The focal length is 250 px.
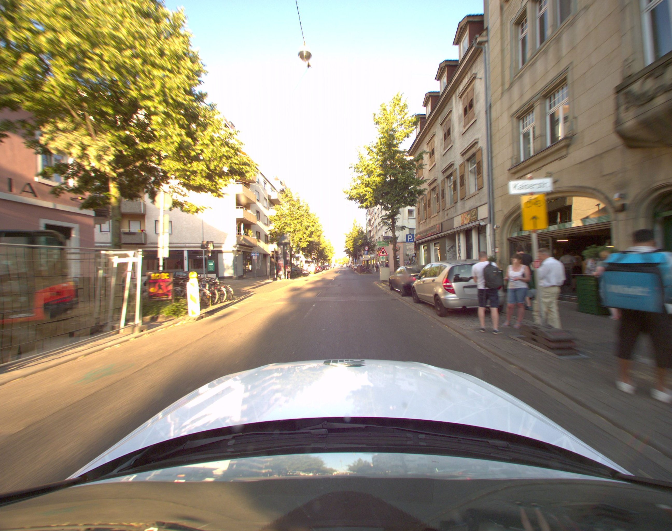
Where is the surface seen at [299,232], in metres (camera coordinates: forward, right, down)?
(32.89, -5.46, -4.11)

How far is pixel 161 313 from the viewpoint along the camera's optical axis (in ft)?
25.4

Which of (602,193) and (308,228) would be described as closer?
(602,193)

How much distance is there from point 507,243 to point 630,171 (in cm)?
517

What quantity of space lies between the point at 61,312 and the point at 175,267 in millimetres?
30920

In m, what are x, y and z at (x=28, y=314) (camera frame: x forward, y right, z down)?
(5.18, -6.43, 1.03)

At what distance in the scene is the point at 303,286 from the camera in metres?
19.3

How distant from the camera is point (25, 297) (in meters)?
5.64

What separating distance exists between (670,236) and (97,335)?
45.7ft

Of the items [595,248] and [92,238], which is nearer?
[595,248]

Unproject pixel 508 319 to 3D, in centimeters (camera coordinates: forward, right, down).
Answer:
(592, 394, 129)

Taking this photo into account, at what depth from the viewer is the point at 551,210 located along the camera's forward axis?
11.8m

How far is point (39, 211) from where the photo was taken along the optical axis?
33.4ft

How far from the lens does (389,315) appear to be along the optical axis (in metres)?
7.63

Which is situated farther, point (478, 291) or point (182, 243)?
point (182, 243)

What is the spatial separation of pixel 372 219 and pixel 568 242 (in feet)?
164

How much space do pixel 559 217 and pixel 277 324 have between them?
533 inches

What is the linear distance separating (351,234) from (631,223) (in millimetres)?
62071

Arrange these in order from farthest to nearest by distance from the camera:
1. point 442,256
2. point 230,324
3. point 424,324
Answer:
point 442,256 > point 230,324 > point 424,324

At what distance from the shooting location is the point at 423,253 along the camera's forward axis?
913 inches

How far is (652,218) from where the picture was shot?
6319mm

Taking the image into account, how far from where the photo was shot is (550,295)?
5000 millimetres

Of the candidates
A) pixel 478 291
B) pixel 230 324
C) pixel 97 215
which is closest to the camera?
pixel 478 291
